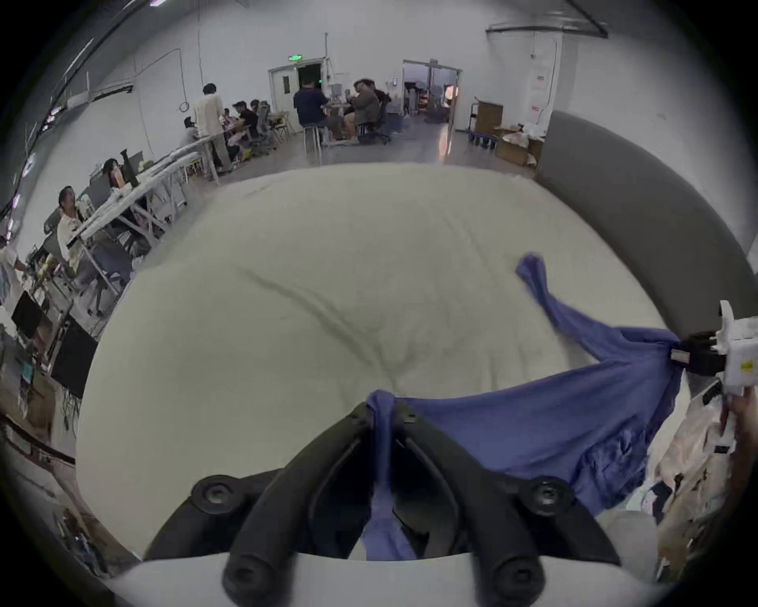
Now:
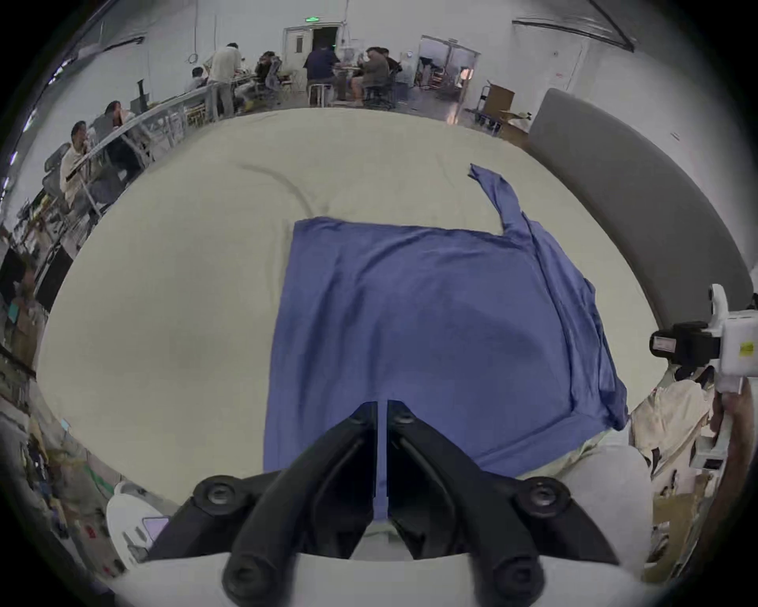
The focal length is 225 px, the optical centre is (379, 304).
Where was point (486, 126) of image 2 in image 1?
[481, 145]
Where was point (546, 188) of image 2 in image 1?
[571, 240]
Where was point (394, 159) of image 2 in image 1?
[429, 256]
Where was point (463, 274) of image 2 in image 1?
[520, 417]
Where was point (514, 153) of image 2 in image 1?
[530, 196]
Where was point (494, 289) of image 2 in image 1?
[545, 422]
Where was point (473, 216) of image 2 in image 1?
[522, 329]
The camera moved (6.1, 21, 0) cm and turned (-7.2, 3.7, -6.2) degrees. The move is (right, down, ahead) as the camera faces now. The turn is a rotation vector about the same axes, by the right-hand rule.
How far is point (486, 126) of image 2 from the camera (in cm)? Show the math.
Same point in image 1: (481, 145)
Lens distortion: too large to triangulate
Estimated depth ≈ 381.1 cm
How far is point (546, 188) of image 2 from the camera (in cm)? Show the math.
Same point in image 1: (571, 240)
Lens distortion: too large to triangulate
Estimated depth ≈ 65.4 cm
